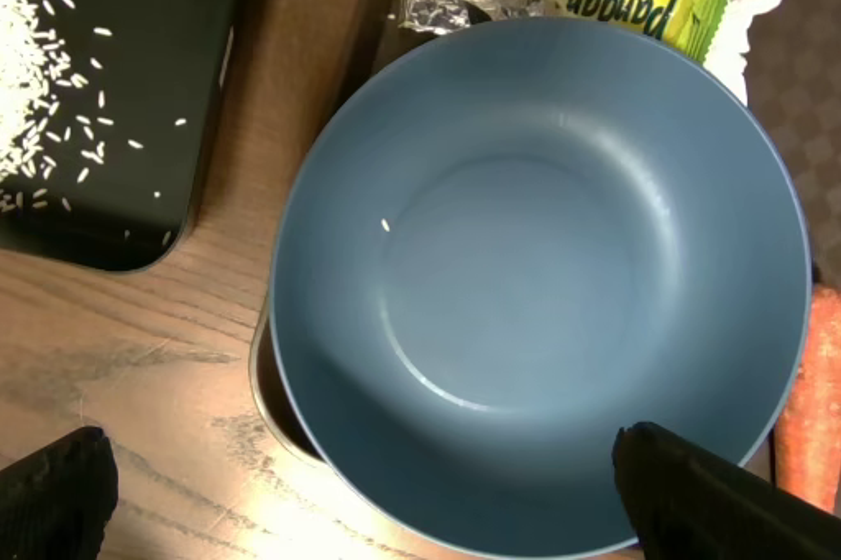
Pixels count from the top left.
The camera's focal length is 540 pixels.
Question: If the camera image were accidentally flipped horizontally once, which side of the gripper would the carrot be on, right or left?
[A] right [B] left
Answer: B

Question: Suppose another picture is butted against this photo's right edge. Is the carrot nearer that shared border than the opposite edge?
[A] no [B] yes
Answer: B

